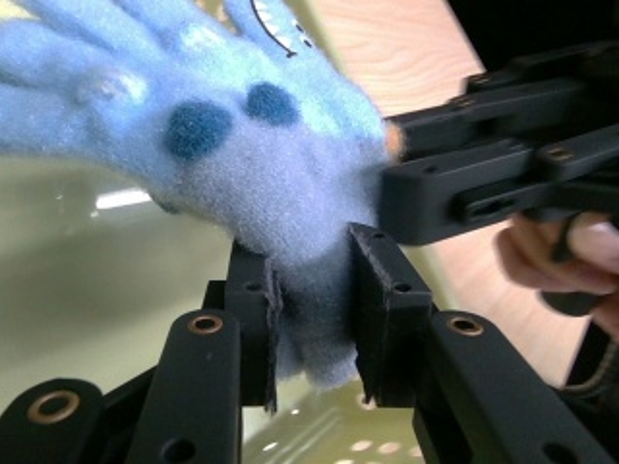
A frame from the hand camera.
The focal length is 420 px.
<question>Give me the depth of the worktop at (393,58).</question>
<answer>43.7 centimetres</answer>
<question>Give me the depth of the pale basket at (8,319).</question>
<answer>14.1 centimetres</answer>
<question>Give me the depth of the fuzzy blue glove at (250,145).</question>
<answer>8.5 centimetres</answer>
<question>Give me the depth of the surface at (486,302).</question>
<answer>37.9 centimetres</answer>
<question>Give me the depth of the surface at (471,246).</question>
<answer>39.8 centimetres</answer>
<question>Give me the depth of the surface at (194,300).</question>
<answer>19.3 centimetres</answer>
